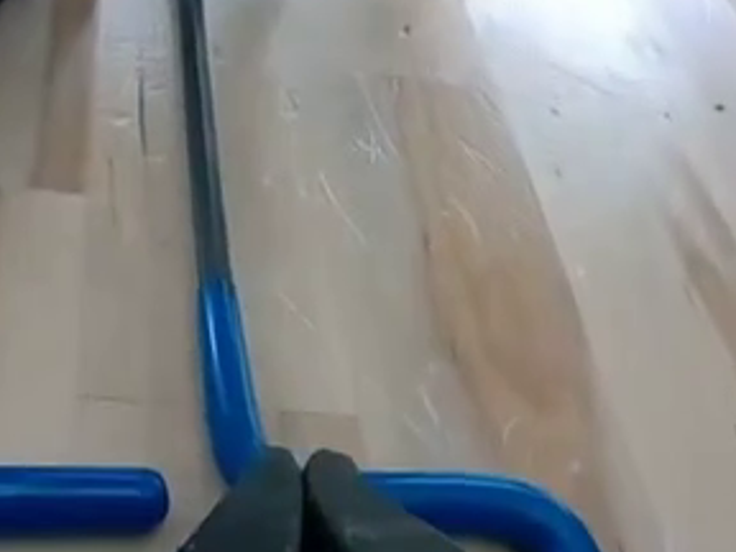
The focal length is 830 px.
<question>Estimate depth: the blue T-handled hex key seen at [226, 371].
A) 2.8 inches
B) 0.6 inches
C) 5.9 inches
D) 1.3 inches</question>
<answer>C</answer>
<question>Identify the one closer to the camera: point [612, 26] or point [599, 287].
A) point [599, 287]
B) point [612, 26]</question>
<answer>A</answer>
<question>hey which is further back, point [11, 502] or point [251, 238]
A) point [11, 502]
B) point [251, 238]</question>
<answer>B</answer>
